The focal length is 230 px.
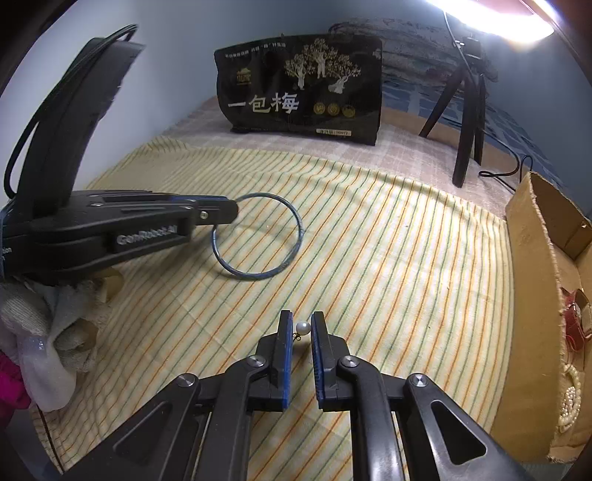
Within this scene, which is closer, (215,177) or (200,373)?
(200,373)

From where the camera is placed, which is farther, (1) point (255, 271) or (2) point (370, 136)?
(2) point (370, 136)

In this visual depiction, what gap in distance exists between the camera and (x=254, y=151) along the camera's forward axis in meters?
0.26

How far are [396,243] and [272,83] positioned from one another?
261 mm

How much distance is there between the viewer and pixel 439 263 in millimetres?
153

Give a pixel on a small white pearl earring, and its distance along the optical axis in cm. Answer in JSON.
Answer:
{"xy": [302, 327], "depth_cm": 12.9}

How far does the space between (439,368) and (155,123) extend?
0.59m

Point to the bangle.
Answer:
(298,229)

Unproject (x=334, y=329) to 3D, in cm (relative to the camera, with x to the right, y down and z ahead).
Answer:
(2.2, 4.4, 13.4)

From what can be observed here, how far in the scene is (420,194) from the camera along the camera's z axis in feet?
0.64

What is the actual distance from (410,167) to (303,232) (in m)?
0.16

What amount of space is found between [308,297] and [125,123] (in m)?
0.48

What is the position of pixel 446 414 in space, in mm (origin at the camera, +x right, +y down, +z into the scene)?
(44, 47, 44)

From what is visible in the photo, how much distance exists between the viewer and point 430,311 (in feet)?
0.43

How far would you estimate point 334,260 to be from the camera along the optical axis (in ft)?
0.54

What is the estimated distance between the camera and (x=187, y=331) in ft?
0.46

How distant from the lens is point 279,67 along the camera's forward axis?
8.70 inches

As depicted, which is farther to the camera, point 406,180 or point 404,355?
point 406,180

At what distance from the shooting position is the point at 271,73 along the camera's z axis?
23.0 centimetres

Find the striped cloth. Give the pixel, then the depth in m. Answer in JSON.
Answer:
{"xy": [370, 259], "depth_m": 0.161}

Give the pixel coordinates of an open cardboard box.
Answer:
(533,259)

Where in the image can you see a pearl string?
(568, 403)
